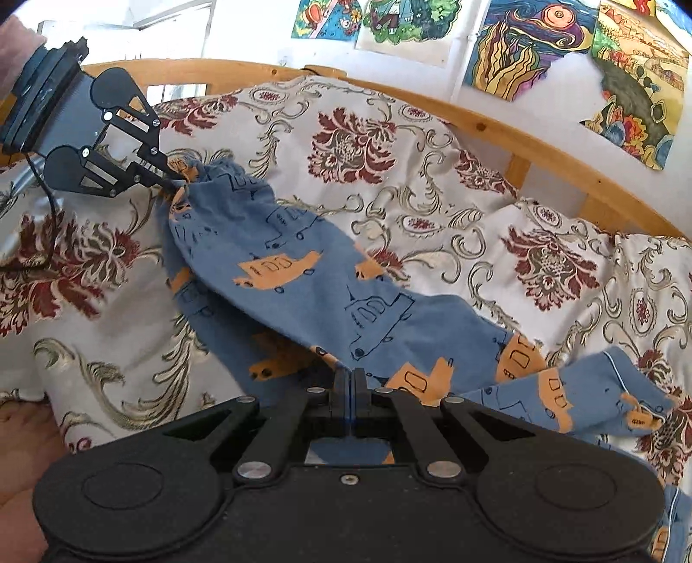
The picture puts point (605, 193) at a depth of 51.1 centimetres.
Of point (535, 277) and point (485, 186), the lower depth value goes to point (535, 277).
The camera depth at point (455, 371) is 24.7 centimetres.
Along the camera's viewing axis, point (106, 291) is 22.9 centimetres out.
